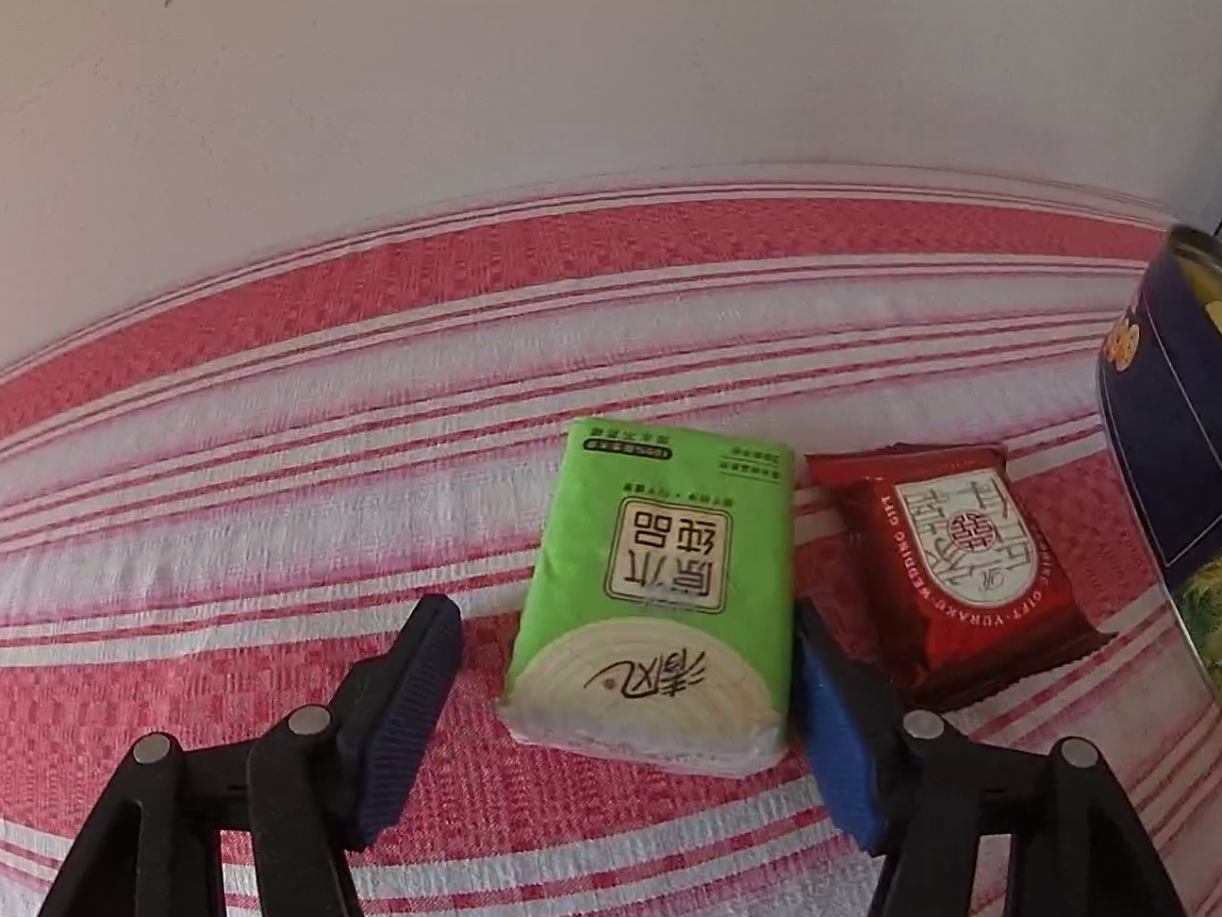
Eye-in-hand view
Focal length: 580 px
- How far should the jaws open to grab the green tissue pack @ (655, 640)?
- It's about 4.6 cm across.
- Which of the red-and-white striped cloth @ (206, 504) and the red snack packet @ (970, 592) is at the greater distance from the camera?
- The more distant is the red-and-white striped cloth.
